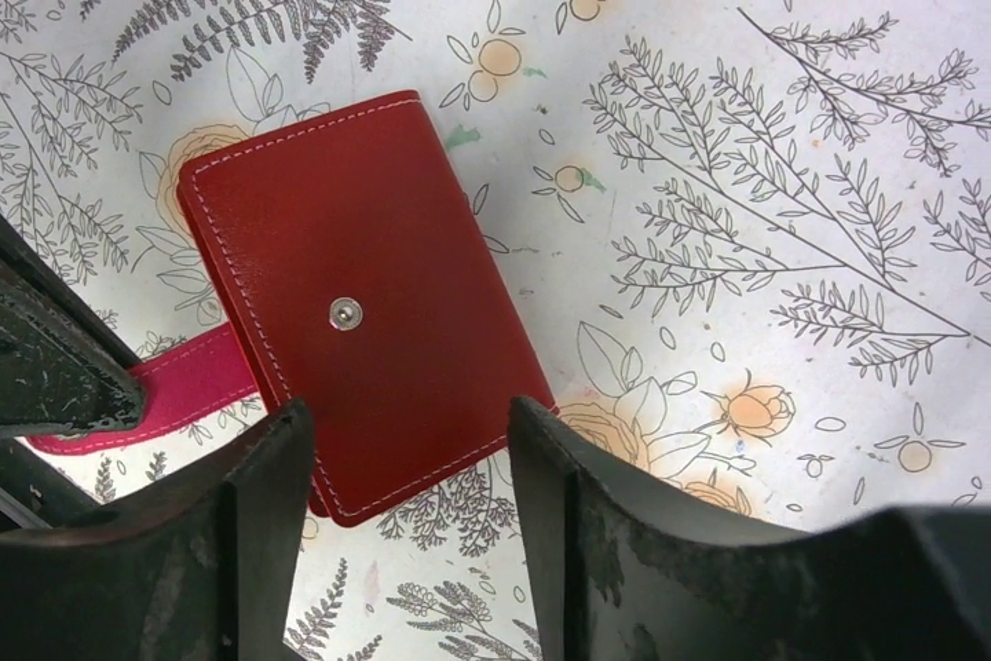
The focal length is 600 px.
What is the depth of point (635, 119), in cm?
17.9
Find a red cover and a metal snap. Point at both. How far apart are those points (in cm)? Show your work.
Red cover: at (324, 205), depth ≈ 15.7 cm
Metal snap: at (344, 309), depth ≈ 15.6 cm
Gap in the image plane ≈ 2.8 cm
Depth gap = 15.7 - 15.6 = 0.1 cm
Straight-line distance = sqrt(gap in the image plane^2 + depth gap^2) = sqrt(2.8^2 + 0.1^2) = 2.8 cm
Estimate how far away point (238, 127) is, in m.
0.192
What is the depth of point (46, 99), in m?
0.199
